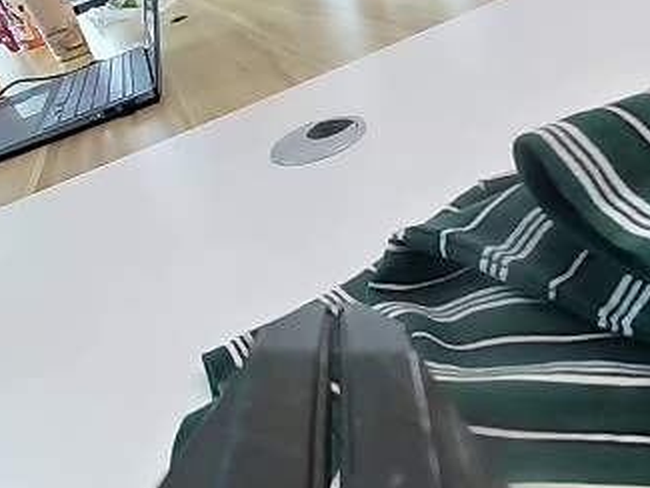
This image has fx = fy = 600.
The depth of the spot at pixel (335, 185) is 30.4 cm.
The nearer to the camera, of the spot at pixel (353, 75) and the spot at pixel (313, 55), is the spot at pixel (353, 75).
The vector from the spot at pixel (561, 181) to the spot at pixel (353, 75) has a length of 28.5 cm.
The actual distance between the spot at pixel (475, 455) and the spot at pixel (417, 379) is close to 1.2 cm.
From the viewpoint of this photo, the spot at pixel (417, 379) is 7.6 cm away.
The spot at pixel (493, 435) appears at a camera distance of 13.6 cm.
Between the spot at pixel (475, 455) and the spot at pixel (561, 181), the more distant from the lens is the spot at pixel (561, 181).
